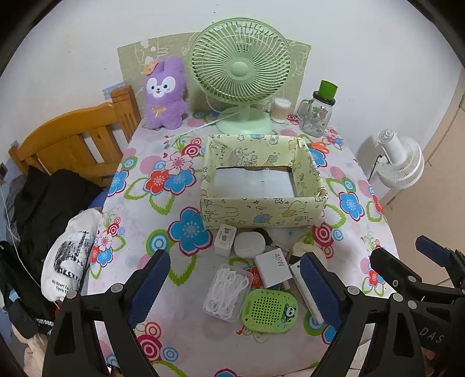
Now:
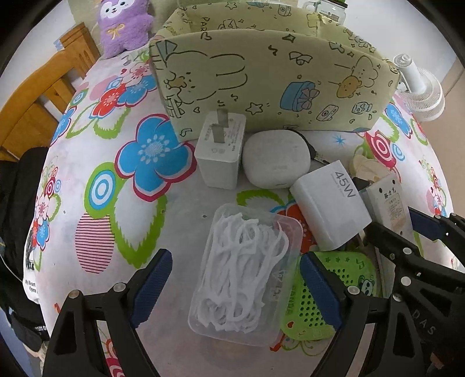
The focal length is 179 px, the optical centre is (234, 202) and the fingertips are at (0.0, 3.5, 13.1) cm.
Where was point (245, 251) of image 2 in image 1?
[229, 282]
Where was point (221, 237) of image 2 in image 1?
[220, 276]
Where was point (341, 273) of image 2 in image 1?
[274, 300]
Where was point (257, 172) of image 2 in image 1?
[239, 251]
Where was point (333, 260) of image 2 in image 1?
[270, 293]
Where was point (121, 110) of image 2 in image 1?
[168, 194]
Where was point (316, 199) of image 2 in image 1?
[262, 266]
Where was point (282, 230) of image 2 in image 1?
[246, 277]
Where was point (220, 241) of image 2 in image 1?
[220, 278]
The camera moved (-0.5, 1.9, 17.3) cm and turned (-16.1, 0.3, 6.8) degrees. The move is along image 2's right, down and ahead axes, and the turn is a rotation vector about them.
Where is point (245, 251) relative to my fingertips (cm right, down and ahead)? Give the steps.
In image 1: (229, 282)
Lens distortion: too large to triangulate
Estimated depth ≈ 11.0 cm
Right of the camera = (x - centre x) × depth / focal length = (245 - 234) × 11.0 / 179 = 0.7 cm
Down from the camera = (y - centre y) × depth / focal length = (251 - 202) × 11.0 / 179 = 3.0 cm
Offset = (right, down, depth) - fingertips = (0.7, 3.0, 11.0) - (0.0, 3.5, 13.1) = (0.7, -0.5, -2.1) cm
Is that point where the fingertips would close? yes
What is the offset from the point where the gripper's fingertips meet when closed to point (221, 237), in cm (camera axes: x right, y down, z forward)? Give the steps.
In image 1: (220, 276)
Lens distortion: too large to triangulate
Estimated depth ≈ 11.6 cm
Right of the camera = (x - centre x) × depth / focal length = (221 - 234) × 11.6 / 179 = -0.8 cm
Down from the camera = (y - centre y) × depth / focal length = (237 - 202) × 11.6 / 179 = 2.3 cm
Offset = (right, down, depth) - fingertips = (-0.8, 2.3, 11.6) - (0.0, 3.5, 13.1) = (-0.8, -1.2, -1.5) cm
Is that point where the fingertips would close? maybe
